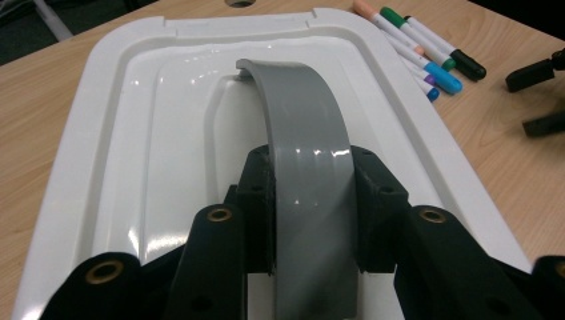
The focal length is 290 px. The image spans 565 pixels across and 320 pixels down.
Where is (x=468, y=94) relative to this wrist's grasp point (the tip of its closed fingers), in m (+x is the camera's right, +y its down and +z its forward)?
(0.202, -0.083, 0.213)

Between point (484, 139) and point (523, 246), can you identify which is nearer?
point (523, 246)

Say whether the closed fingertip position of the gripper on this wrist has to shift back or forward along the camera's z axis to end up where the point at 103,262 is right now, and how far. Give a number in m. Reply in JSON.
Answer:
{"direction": "back", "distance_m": 0.053}

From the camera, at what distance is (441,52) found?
34.9cm

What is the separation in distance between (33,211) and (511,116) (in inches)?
19.04

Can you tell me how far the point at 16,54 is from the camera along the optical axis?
1.350 metres

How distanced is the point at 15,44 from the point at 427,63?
1.851m

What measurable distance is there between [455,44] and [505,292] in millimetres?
410

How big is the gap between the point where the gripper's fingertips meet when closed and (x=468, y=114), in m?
0.281

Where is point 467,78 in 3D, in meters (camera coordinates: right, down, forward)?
(0.219, -0.098, 0.341)

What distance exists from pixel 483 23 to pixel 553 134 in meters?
0.207

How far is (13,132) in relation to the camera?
0.309 meters

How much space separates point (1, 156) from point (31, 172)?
0.142 feet

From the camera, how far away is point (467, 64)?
33.5cm

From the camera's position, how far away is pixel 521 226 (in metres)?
0.246

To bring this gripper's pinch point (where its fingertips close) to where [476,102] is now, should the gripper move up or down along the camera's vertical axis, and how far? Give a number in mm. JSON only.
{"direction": "up", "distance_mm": 72}

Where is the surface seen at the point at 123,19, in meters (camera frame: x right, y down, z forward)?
(-0.234, -0.207, 0.421)

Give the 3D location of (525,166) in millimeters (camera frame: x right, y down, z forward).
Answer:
(235, 6, 277)

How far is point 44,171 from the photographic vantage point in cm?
28.3

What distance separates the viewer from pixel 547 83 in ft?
1.098

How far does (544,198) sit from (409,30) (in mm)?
245

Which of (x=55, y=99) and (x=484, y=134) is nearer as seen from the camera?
(x=484, y=134)

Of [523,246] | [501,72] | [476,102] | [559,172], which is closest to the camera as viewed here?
[523,246]

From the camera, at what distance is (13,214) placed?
25.9 centimetres

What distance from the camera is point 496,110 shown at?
315 mm

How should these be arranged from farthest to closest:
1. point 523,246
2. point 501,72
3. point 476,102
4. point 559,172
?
1. point 501,72
2. point 476,102
3. point 559,172
4. point 523,246

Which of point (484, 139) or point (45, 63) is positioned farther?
point (45, 63)
